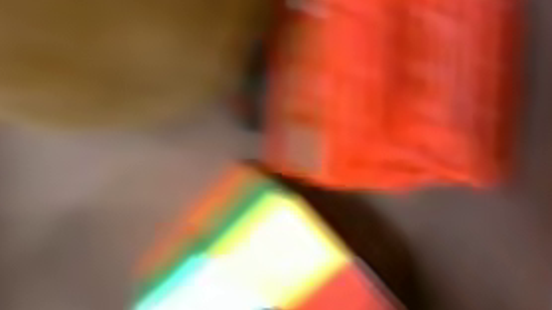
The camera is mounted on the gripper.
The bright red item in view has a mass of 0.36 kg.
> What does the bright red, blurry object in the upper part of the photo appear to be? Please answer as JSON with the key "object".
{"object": "a packet or wrapped package"}
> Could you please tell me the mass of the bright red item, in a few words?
It is 0.36 kg.
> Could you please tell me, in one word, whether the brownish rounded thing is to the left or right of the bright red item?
Left
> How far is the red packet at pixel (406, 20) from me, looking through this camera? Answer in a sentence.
The z-distance from the camera to the red packet at pixel (406, 20) is 14.7 cm.
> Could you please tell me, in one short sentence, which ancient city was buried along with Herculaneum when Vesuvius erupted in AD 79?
Pompeii was buried in that eruption.
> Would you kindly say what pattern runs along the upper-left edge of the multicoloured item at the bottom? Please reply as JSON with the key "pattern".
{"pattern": "coloured stripes"}
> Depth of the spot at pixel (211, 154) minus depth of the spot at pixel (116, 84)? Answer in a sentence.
The distance from the camera to the spot at pixel (211, 154) minus the distance to the spot at pixel (116, 84) comes out to 6.7 cm.
